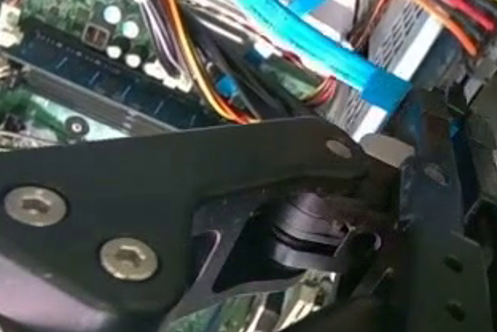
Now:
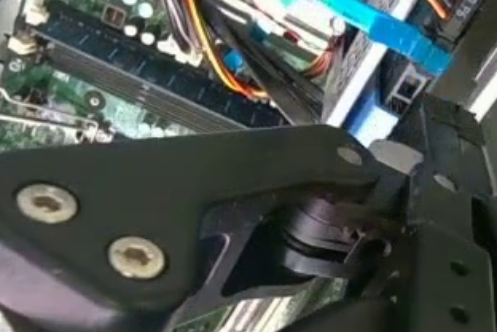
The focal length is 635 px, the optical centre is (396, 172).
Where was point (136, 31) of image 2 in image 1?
[120, 52]
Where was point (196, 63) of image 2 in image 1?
[186, 88]
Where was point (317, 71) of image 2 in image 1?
[321, 99]
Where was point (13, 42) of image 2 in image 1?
out of view
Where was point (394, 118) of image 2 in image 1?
hidden
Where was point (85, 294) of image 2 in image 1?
on the gripper
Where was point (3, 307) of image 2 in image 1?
on the gripper
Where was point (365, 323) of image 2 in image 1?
on the gripper
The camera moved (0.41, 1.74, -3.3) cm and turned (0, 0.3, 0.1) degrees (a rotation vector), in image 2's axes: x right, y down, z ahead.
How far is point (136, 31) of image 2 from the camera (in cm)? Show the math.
Same point in image 1: (120, 52)
Lens distortion: small
Without the rotation = (120, 52) rotated by (0, -0.3, -0.1) degrees = (116, 52)
Shift in y = 52 − 31 = 21 px
Pixels from centre = 52 − 172 = -120 px
Depth = (focal length × move down − pixels from centre × move ahead) ÷ shift = (635 × 1.74 − (-120) × (-3.3)) ÷ 21 = (1104.9 − 396) ÷ 21 = 708.9 ÷ 21 = 33.8 cm
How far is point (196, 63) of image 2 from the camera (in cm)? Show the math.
Same point in image 1: (186, 88)
Lens distortion: small
Without the rotation = (186, 88) rotated by (0, -0.3, -0.1) degrees = (182, 88)
Shift in y = 88 − 63 = 25 px
Pixels from centre = 88 − 172 = -84 px
Depth = (focal length × move down − pixels from centre × move ahead) ÷ shift = (635 × 1.74 − (-84) × (-3.3)) ÷ 25 = (1104.9 − 277.2) ÷ 25 = 827.7 ÷ 25 = 33.1 cm
